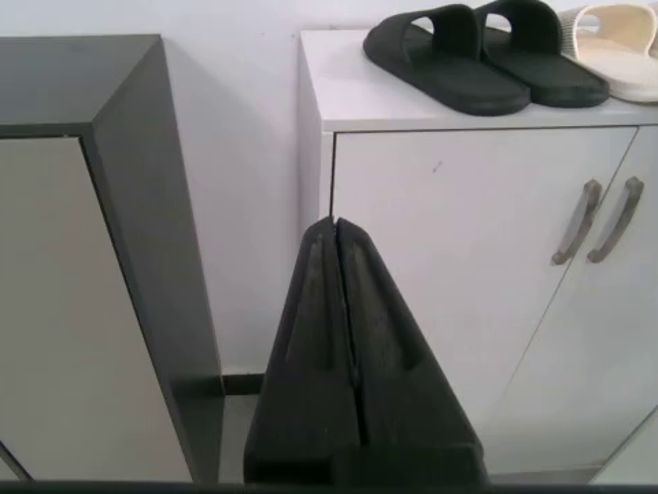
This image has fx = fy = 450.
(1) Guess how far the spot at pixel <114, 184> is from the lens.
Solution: I'd estimate 35.1 cm.
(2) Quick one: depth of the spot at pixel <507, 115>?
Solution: I'd estimate 34.2 cm.
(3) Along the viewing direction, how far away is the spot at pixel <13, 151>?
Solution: Its depth is about 30.8 cm.
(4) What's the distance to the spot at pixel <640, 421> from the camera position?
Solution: Depth: 67.3 cm.
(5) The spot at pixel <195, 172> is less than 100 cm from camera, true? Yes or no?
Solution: Yes.
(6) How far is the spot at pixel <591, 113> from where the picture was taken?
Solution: That's 35.0 cm.
